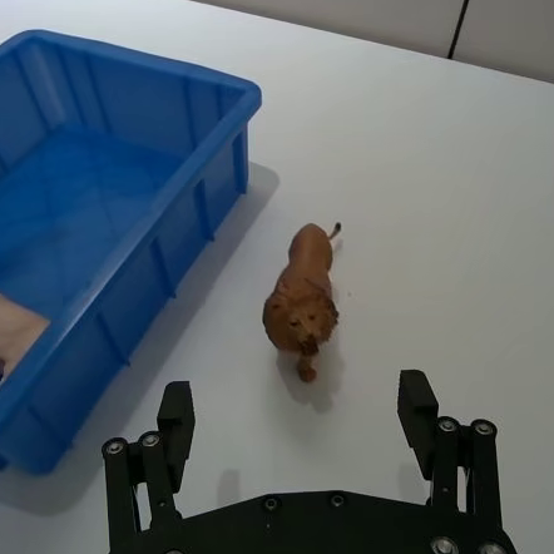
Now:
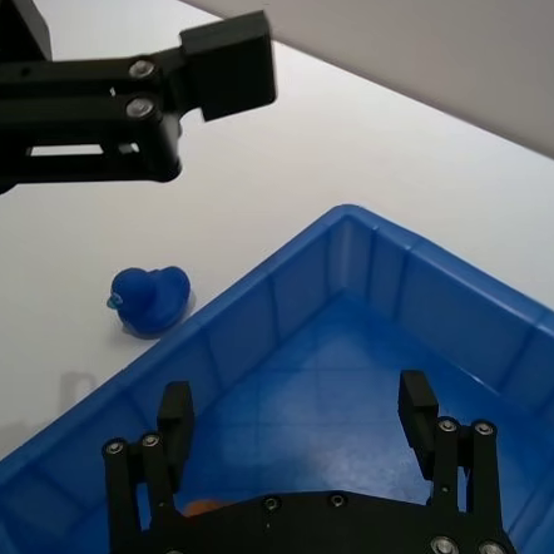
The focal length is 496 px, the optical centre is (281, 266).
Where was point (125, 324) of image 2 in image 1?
out of view
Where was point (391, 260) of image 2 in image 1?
[80, 68]
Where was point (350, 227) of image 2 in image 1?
[38, 51]
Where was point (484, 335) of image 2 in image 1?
[164, 106]
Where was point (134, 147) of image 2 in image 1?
moved
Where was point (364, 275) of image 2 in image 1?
[71, 99]
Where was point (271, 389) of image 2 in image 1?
[3, 204]
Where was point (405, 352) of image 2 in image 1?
[121, 154]
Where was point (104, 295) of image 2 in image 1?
out of view
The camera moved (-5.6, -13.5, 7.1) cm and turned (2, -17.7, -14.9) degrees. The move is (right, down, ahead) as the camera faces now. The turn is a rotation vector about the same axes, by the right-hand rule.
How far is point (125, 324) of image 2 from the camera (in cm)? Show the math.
Match in image 1: out of view, so can't triangulate
Depth by eye ≈ 32.2 cm
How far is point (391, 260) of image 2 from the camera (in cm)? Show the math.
Match in image 1: (80, 68)
Lens distortion: small
Without the rotation = (80, 68) rotated by (-2, 17.7, 14.9) degrees = (293, 75)
Parallax in y = 75 - 260 = -185 px
Pixels from centre = 75 - 266 = -191 px
Depth = (focal length × move down - pixels from centre × move ahead) / parallax = (496 × (-13.5) - (-191) × 7.1) / (-185) = (-6696 - (-1356.1)) / (-185) = -5339.9 / (-185) = 28.9 cm
